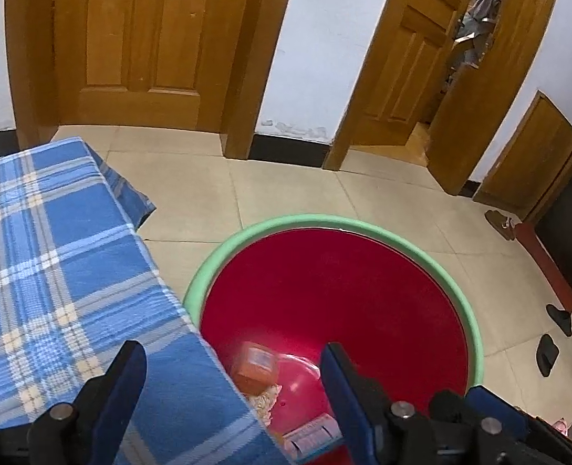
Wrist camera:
- the spot at pixel (147, 128) depth value: 1.32 metres
- the spot at pixel (398, 218) depth (from camera): 1.39 metres
- the spot at pixel (12, 36) depth value: 0.65 metres
- farther target (the spot at pixel (432, 212), the spot at pixel (495, 311)): the spot at pixel (432, 212)
- the spot at pixel (382, 91) distance from lens: 1.60 metres
- dist the spot at pixel (398, 218) to the spot at pixel (382, 91): 0.73 metres
